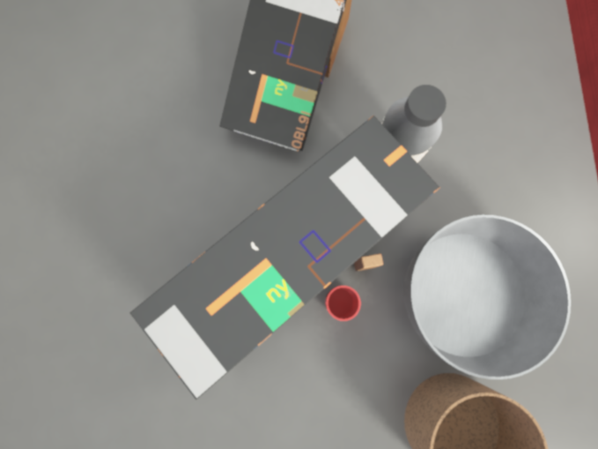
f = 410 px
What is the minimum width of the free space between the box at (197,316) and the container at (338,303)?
roughly 0.008 m
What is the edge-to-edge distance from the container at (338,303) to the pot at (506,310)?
roughly 0.043 m
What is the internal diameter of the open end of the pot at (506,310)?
roughly 0.139 m
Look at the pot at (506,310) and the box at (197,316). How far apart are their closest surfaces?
roughly 0.030 m
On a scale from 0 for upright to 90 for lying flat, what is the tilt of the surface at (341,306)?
roughly 90°
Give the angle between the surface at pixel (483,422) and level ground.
roughly 0°
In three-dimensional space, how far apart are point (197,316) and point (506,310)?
roughly 0.305 m
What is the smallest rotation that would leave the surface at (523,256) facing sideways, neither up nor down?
roughly 10°
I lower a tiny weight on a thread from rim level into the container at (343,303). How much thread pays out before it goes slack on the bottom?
roughly 0.039 m
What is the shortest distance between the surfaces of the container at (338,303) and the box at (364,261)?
roughly 0.020 m
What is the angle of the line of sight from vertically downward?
roughly 9°
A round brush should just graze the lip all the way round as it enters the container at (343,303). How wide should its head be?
roughly 0.028 m
